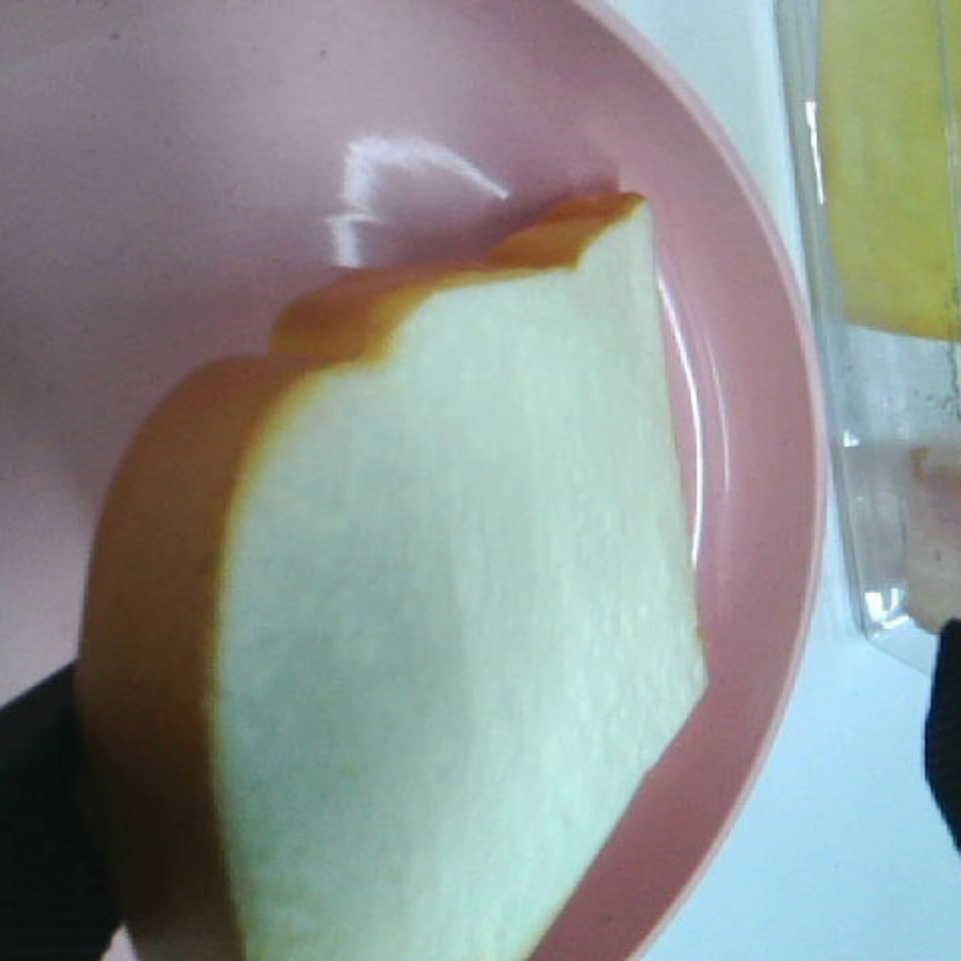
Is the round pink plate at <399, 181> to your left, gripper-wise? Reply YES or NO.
YES

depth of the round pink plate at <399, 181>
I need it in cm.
18.0 cm or so.

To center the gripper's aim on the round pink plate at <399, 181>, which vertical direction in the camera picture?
That's a move up.

